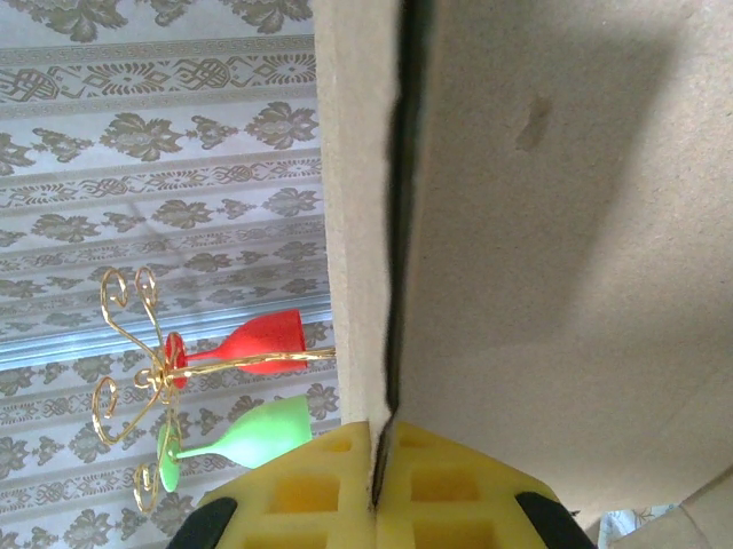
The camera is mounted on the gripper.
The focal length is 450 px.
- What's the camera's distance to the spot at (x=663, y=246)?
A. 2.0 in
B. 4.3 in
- B.
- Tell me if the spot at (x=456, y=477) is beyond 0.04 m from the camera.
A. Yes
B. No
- A.
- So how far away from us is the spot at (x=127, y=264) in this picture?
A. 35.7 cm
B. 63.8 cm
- B.
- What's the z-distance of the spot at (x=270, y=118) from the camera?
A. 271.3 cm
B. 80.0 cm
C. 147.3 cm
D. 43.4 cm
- D.
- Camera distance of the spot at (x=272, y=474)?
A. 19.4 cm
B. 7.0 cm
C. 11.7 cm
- B.
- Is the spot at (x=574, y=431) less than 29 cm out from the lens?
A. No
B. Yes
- B.
